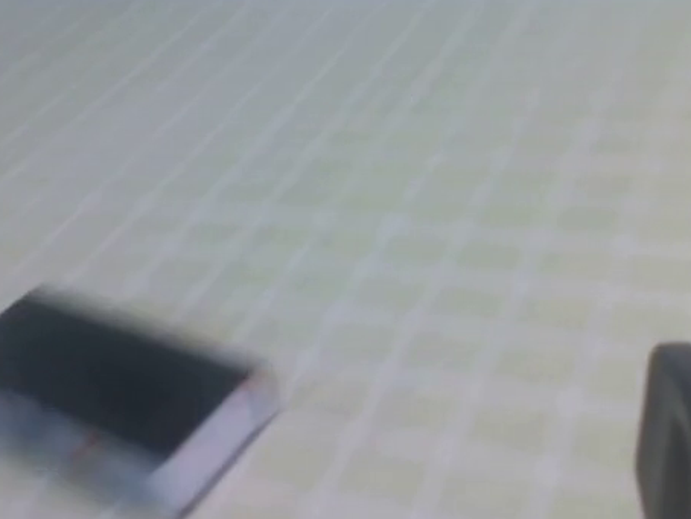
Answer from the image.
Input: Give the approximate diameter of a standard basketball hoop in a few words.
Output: About 46 cm (18 inches)
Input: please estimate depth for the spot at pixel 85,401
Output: 18.1 inches
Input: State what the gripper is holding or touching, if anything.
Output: Nothing that can be seen
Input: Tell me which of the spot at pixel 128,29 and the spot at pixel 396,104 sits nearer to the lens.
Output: the spot at pixel 396,104
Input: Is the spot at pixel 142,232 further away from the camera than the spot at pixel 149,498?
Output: yep
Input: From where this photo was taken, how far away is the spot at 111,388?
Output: 18.2 inches
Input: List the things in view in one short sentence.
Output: A blurry dark-topped box-like object with pale sides and part of a dark object at the right edge are seen over a pale green and white checked surface.
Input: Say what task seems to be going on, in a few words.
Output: Unclear, perhaps approaching an object
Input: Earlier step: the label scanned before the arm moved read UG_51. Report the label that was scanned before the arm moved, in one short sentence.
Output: The scanned label read UG_51.
